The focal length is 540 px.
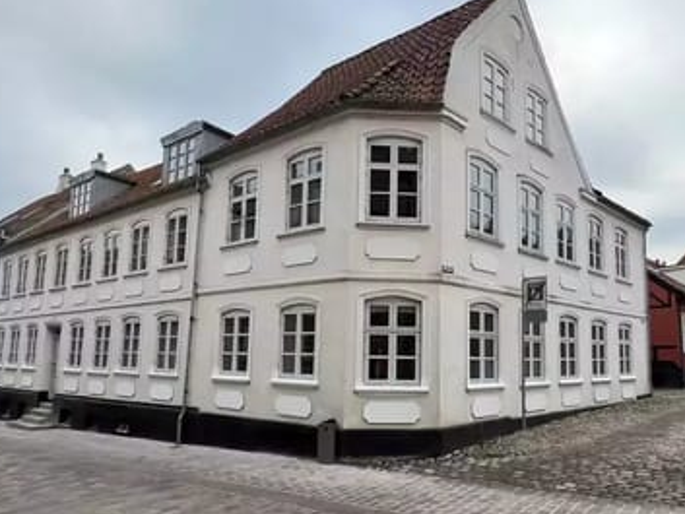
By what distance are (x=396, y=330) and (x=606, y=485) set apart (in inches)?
190

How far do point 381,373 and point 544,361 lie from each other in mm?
5322

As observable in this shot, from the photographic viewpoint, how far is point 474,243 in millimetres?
11705

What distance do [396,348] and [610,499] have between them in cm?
504

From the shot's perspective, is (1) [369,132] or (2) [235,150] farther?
(2) [235,150]

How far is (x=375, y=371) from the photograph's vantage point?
10588mm

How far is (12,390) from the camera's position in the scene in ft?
73.2

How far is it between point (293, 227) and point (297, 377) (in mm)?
3341

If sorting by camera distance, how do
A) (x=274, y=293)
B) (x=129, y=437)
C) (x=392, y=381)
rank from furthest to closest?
(x=129, y=437) → (x=274, y=293) → (x=392, y=381)

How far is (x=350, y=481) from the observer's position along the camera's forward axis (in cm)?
825

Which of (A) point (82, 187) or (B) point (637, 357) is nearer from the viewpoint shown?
(B) point (637, 357)

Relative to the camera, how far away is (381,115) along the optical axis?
11489 millimetres

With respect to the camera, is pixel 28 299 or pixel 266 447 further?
pixel 28 299

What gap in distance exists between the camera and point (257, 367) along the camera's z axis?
12251mm

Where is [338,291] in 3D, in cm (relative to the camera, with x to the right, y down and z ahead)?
(-3, 73, 1089)

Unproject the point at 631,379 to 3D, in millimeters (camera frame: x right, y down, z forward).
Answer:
(9938, 4186, 17054)

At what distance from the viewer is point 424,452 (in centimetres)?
1000

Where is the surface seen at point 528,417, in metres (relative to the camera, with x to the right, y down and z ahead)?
(4.62, 3.98, 12.50)

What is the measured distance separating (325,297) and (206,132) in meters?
8.56

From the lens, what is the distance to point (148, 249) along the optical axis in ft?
56.2

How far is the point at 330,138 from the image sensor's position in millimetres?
11875

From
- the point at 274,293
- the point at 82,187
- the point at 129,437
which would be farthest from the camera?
the point at 82,187

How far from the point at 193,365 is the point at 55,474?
4.63 m
